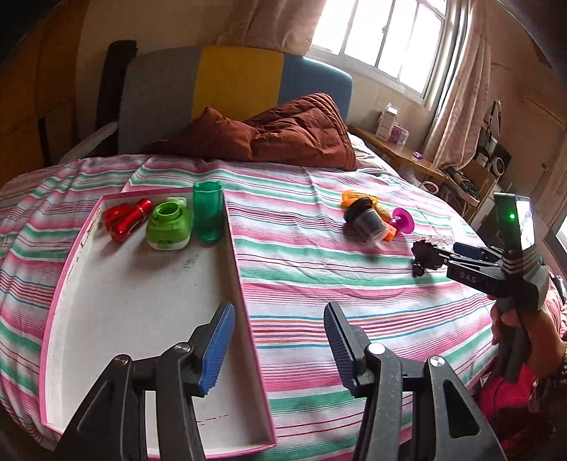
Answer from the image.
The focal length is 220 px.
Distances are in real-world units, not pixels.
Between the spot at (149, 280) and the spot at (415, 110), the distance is 189.5 cm.
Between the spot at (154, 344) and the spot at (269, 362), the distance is 9.9 cm.
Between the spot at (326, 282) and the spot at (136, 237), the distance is 23.8 cm.
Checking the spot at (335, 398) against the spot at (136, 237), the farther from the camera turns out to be the spot at (136, 237).
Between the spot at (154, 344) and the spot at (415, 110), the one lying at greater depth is the spot at (415, 110).
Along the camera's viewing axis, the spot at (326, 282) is 24.8 cm out.
